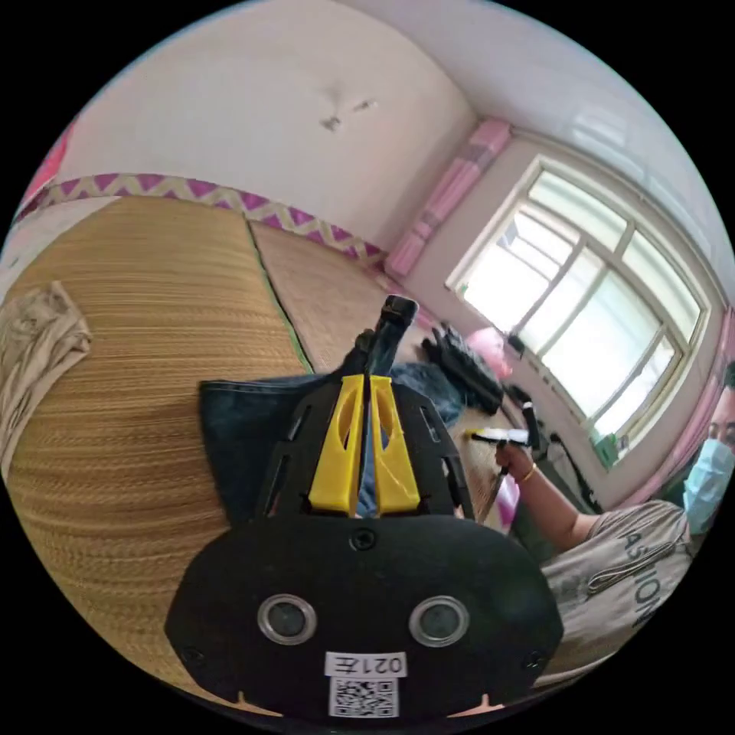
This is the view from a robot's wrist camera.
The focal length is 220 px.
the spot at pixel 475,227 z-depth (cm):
175.8
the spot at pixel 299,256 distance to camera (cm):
120.0
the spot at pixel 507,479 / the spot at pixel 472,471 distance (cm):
24.0
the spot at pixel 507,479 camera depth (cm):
68.7
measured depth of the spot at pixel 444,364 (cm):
93.6
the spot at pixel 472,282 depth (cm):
198.2
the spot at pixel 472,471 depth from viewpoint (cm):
61.4
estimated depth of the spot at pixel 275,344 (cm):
50.6
